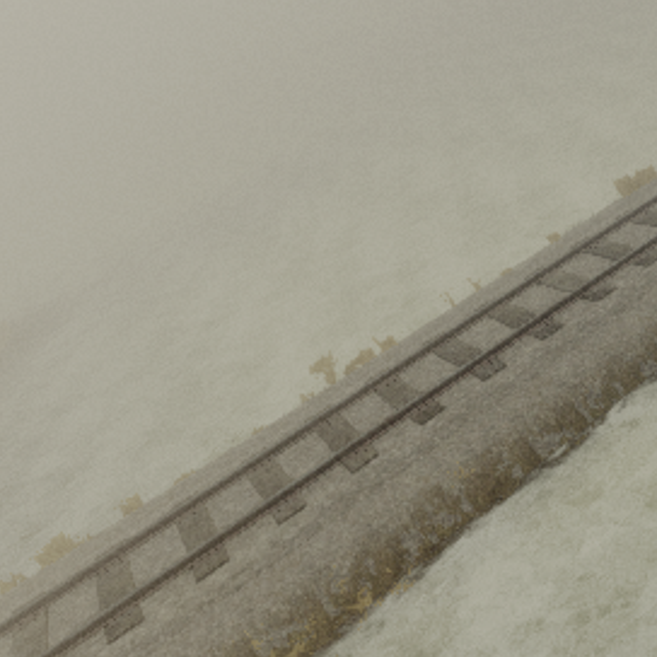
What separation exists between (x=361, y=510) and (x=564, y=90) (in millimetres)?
28899

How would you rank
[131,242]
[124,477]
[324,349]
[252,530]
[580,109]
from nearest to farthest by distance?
[252,530] < [124,477] < [324,349] < [580,109] < [131,242]

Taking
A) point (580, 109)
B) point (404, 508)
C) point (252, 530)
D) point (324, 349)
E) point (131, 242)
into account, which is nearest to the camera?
point (404, 508)

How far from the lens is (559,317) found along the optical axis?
48.3 feet

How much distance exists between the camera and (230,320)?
26.4 metres

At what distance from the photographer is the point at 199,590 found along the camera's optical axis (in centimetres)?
1286

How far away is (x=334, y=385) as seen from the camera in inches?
669

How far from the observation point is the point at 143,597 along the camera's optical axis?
13233mm

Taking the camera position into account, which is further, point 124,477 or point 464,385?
point 124,477

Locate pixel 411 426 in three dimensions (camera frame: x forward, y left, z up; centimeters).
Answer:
(1391, -153, -166)

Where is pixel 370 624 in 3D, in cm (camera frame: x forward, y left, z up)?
(1175, -69, -412)

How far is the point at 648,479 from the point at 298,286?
53.8 feet

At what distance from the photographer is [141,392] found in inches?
945

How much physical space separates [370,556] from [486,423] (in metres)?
2.85

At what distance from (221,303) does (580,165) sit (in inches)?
535

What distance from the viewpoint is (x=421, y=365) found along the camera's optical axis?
1561 centimetres

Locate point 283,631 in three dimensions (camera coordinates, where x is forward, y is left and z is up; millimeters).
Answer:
(11823, 518, -4160)

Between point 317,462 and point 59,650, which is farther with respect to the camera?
point 317,462

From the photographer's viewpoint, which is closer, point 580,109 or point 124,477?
point 124,477

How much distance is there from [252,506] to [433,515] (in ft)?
11.2
